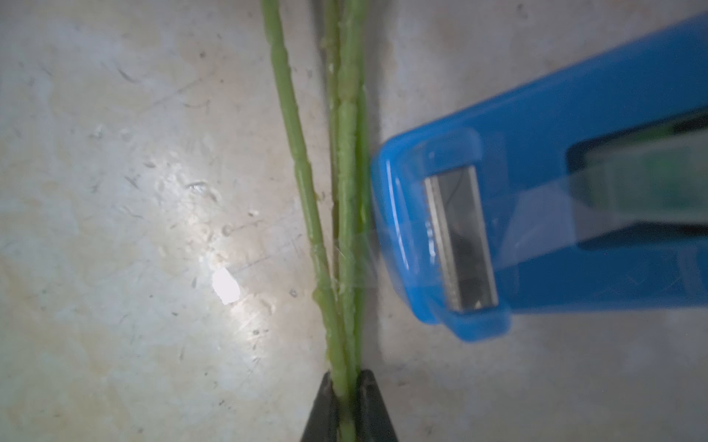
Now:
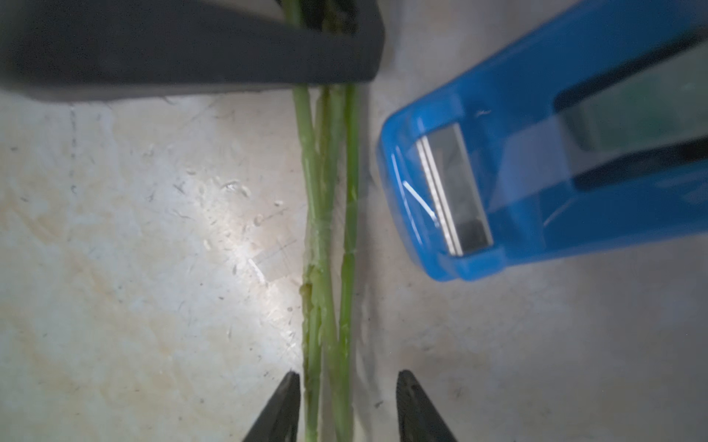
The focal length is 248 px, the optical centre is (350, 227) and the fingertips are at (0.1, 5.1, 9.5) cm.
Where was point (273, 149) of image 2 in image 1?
[252, 152]
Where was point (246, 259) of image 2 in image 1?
[209, 272]
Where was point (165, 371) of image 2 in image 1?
[95, 393]
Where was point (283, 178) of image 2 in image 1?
[261, 186]
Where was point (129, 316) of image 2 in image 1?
[54, 327]
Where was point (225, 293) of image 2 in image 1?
[181, 308]
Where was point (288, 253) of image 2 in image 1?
[259, 270]
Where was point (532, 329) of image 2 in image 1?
[508, 368]
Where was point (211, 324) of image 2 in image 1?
[159, 343]
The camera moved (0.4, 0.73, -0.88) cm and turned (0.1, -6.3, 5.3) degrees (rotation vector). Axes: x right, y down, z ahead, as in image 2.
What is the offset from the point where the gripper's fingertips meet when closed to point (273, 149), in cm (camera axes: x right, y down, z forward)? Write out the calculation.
Same point in image 1: (252, 152)
Lens distortion: small
With the camera's turn undone = (252, 152) rotated by (-0.1, 6.3, -5.3) degrees = (276, 163)
Shift in y = 163 − 149 = 14 px
Pixels from centre = 163 − 227 = -64 px
Depth = (focal length × move down − pixels from centre × move ahead) / shift = (248 × 0.73 − (-64) × (-0.88)) / 14 = (181.04 − 56.32) / 14 = 124.72 / 14 = 8.9 cm
Right of the camera ≈ -2.8 cm
Down from the camera ≈ -2.6 cm
From the fingertips = (right, down, depth) − fingertips = (-2.8, -2.6, 8.9) − (0.1, 5.1, 9.5) = (-2.9, -7.7, -0.6) cm
Between the fingers? no
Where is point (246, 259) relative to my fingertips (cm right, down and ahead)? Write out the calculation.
Same point in image 1: (209, 272)
Lens distortion: small
With the camera's turn undone = (209, 272) rotated by (-0.1, 6.3, -5.3) degrees = (247, 281)
Shift in y = 281 − 259 = 22 px
Pixels from centre = 281 − 227 = 54 px
Depth = (focal length × move down − pixels from centre × move ahead) / shift = (248 × 0.73 − 54 × (-0.88)) / 22 = (181.04 − (-47.52)) / 22 = 228.56 / 22 = 10.4 cm
Right of the camera = (x − centre x) × depth / focal length = (246 − 350) × 10.4 / 248 = -4.4 cm
Down from the camera = (y − centre y) × depth / focal length = (259 − 227) × 10.4 / 248 = 1.3 cm
From the fingertips = (right, down, depth) − fingertips = (-4.4, 1.3, 10.4) − (0.1, 5.1, 9.5) = (-4.5, -3.8, 0.9) cm
Between the fingers? no
